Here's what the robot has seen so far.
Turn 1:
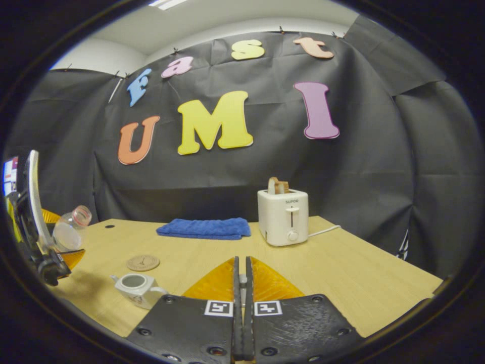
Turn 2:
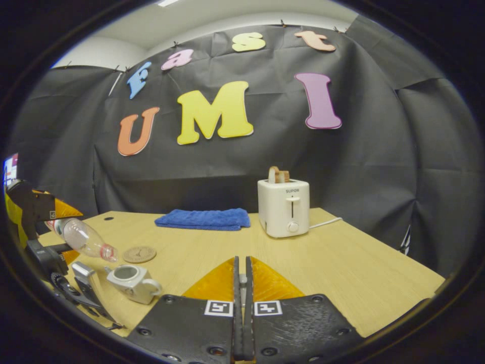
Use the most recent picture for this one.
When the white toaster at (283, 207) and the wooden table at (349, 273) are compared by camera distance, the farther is the white toaster.
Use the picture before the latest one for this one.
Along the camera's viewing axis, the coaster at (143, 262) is 0.325 metres out.
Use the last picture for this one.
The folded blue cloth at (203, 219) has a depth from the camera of 0.621 metres.
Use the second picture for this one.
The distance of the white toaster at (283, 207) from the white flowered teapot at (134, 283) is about 0.383 metres.
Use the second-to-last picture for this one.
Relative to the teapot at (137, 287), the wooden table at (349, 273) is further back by 0.090 metres.
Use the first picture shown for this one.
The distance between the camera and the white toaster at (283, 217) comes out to 0.428 metres.
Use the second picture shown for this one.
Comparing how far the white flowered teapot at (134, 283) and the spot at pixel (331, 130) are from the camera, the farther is the spot at pixel (331, 130).
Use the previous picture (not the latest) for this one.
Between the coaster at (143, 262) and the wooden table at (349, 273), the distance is 0.490 metres.
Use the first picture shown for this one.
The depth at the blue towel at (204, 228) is 0.633 metres.
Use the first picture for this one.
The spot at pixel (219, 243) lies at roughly 0.497 metres from the camera.
